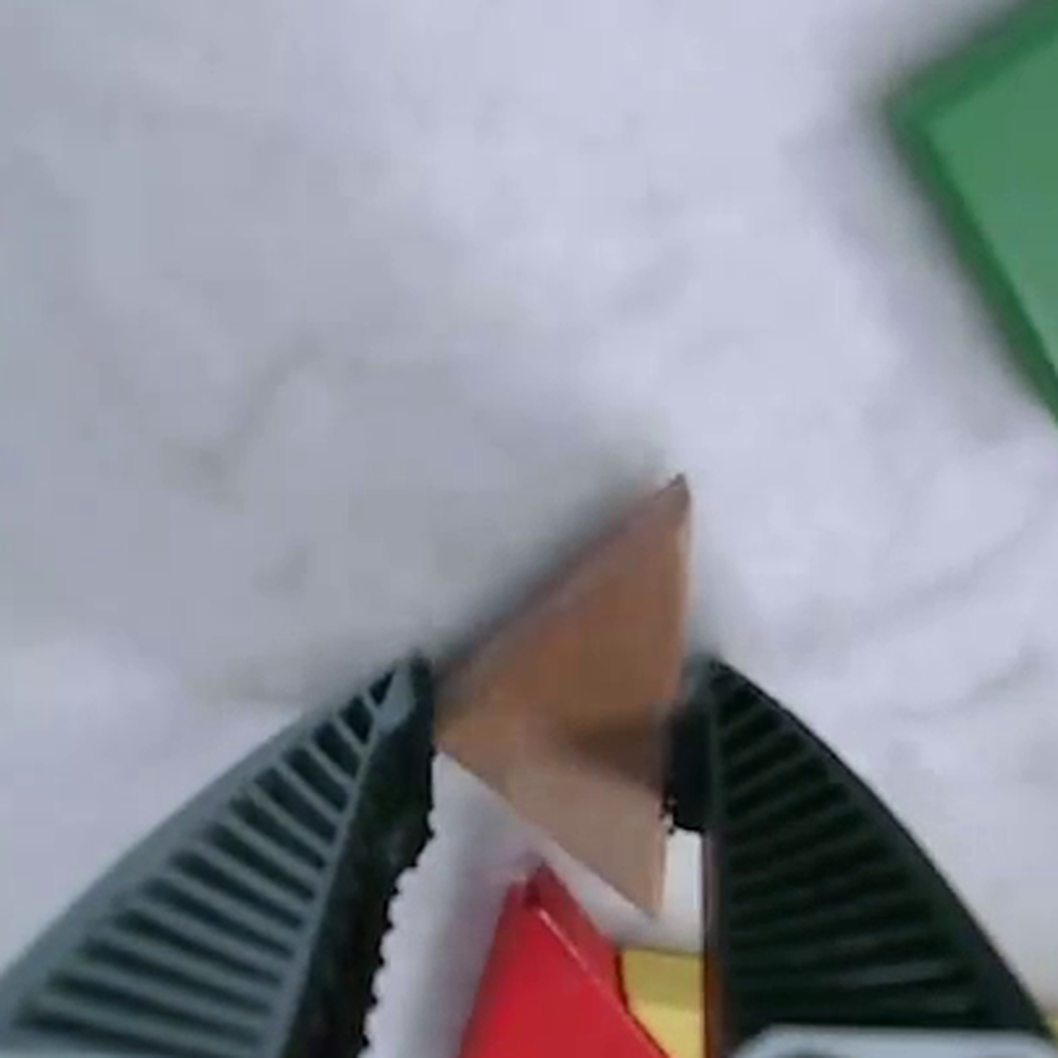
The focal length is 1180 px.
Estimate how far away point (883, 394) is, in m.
0.107
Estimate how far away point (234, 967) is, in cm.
8.6
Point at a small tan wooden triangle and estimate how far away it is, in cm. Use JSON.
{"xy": [598, 637], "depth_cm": 10.9}
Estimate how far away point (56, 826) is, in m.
0.124
